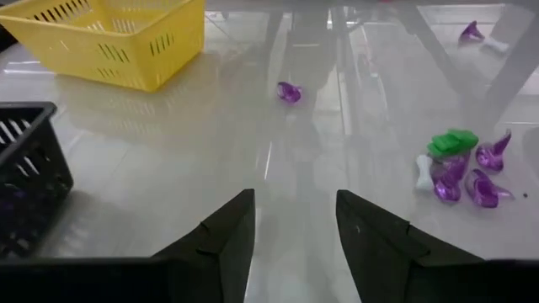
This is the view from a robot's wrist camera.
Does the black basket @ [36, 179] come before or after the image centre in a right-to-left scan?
After.
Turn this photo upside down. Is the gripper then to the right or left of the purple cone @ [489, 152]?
Right.
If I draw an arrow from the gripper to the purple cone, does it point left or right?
Right.
